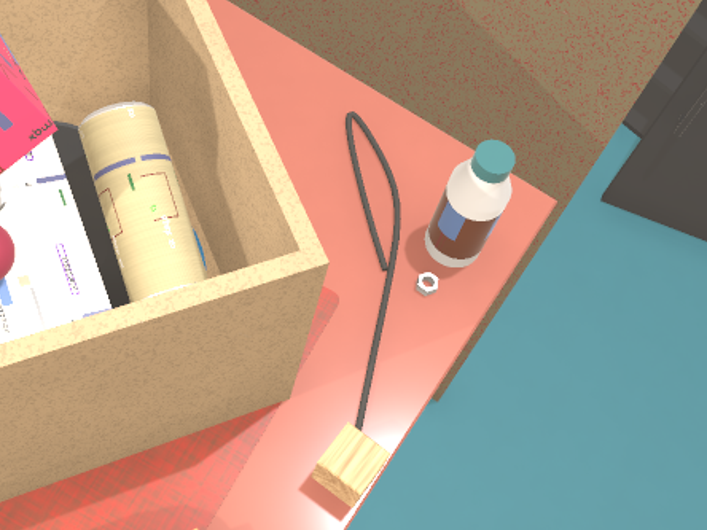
Ranking the bottle located at (470,206) and the can located at (140,199) by depth, the farther comes out as the bottle.
Ranking the surface at (77,196) and the surface at (682,327) by depth, the farther comes out as the surface at (682,327).
Ranking the surface at (473,231) and the surface at (613,500) by depth, the farther comes out as the surface at (613,500).
Ranking the surface at (696,121) and the surface at (507,151) by depth, the farther comes out as the surface at (696,121).
In this image, the depth of the surface at (454,210) is roughly 31 in.
